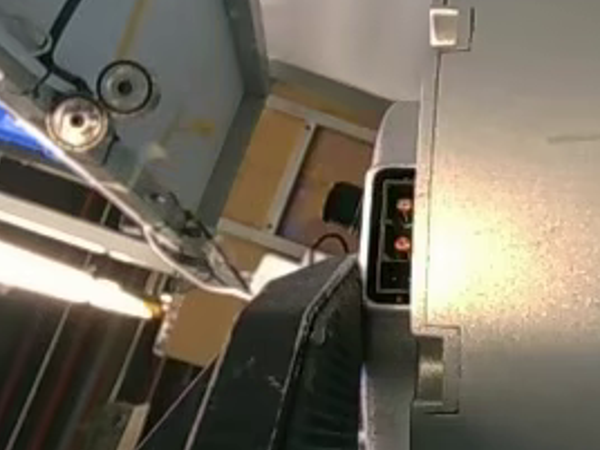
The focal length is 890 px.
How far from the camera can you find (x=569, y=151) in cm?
8.8

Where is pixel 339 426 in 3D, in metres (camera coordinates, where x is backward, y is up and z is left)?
(-0.084, -0.019, -0.004)

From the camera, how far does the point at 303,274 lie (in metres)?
0.096

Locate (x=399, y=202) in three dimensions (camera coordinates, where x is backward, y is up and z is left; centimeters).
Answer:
(-10.1, 0.2, -1.1)

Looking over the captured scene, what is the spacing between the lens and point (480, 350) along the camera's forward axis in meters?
0.084

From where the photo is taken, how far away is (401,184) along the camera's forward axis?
0.101 metres

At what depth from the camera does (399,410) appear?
0.326ft

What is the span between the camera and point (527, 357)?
0.083 metres

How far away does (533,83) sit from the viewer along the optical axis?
0.308 ft

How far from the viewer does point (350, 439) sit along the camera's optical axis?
0.090 meters

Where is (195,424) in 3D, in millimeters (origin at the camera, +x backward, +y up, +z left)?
(-72, -16, 8)

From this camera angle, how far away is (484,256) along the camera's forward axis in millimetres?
86
